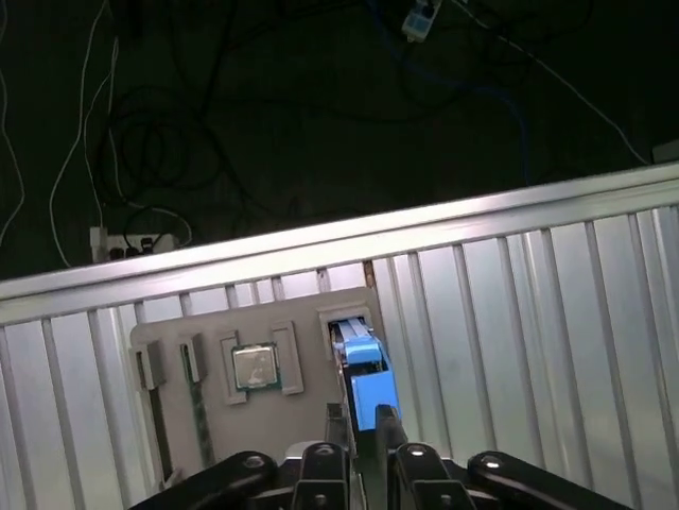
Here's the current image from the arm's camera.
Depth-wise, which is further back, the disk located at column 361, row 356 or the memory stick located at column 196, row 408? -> The memory stick
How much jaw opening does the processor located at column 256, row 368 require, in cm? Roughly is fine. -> 4 cm
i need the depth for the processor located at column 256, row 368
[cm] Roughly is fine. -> 34 cm
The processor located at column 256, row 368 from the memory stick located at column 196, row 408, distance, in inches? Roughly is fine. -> 2 in
